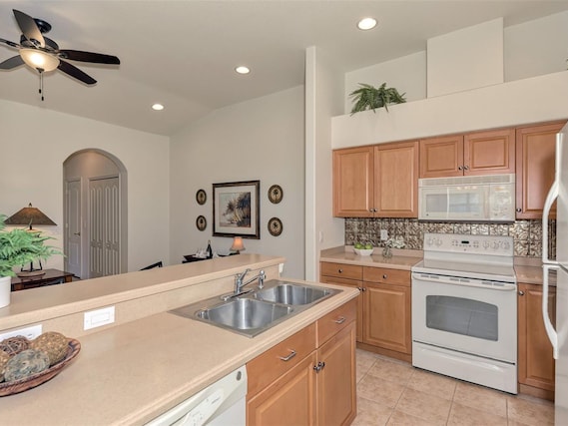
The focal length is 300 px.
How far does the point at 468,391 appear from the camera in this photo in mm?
2374

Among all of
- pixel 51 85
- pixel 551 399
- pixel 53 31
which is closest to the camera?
pixel 551 399

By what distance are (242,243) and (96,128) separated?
303cm

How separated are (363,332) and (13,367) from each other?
9.19ft

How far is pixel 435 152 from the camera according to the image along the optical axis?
2.91 meters

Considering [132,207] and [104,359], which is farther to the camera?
[132,207]

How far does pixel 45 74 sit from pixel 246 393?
4419 mm

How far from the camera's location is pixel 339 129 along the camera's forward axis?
11.3 feet

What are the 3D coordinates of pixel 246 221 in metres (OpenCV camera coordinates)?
(-0.57, 0.14, 4.63)

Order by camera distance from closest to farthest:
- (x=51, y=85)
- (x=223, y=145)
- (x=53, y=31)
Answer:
1. (x=53, y=31)
2. (x=51, y=85)
3. (x=223, y=145)

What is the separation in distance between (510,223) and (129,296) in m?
3.18

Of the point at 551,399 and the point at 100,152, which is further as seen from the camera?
the point at 100,152

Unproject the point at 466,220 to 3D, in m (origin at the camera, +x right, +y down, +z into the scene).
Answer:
(1.76, 0.08, 2.82)

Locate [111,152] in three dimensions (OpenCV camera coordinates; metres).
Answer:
(-2.85, -1.01, 5.08)

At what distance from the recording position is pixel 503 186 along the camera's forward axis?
258cm

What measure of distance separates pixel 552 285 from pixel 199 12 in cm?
358

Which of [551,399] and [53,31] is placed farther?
[53,31]

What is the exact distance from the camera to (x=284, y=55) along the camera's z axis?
332 cm

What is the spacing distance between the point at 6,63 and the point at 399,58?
3.82m

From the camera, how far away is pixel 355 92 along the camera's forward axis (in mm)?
3328

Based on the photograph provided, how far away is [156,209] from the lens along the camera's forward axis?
5672mm

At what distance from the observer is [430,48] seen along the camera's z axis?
3.05m

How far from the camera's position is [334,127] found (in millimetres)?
3479
